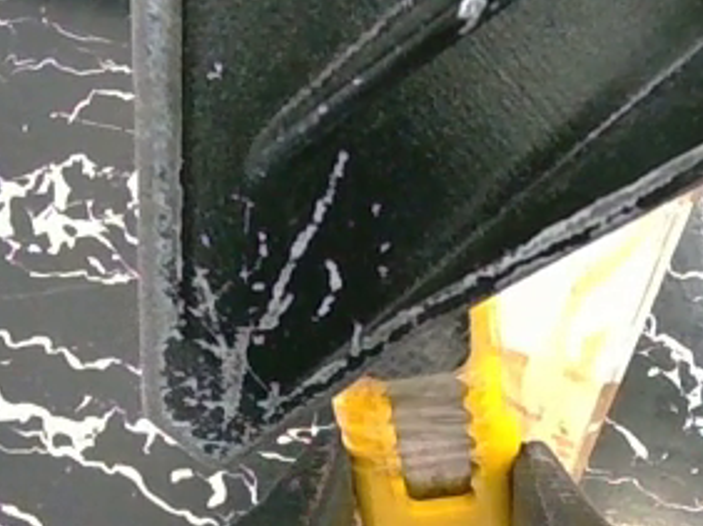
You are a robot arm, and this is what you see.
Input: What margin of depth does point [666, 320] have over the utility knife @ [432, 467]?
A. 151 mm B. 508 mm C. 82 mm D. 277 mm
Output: D. 277 mm
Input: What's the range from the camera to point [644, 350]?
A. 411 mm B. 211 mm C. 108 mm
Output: A. 411 mm
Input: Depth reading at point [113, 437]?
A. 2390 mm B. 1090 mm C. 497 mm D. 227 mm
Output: C. 497 mm
